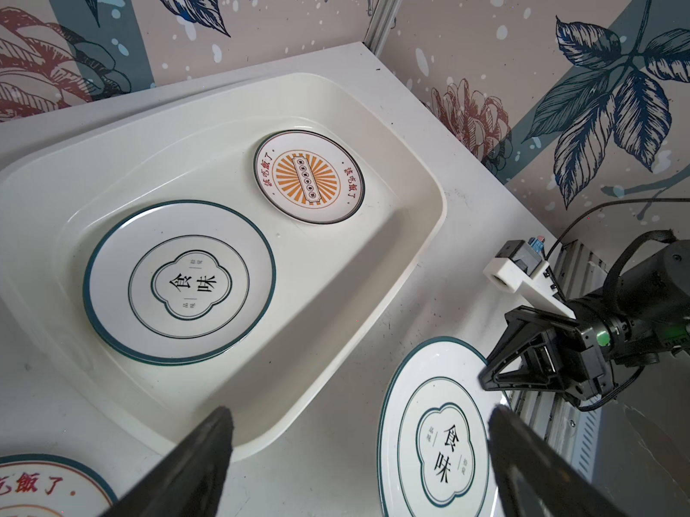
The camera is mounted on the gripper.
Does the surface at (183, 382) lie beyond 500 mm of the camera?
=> No.
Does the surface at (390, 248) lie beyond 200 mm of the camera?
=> Yes.
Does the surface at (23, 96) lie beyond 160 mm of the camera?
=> Yes.
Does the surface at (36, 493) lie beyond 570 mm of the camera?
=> No.
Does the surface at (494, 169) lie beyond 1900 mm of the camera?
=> No.
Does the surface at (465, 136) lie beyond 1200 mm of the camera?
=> No.
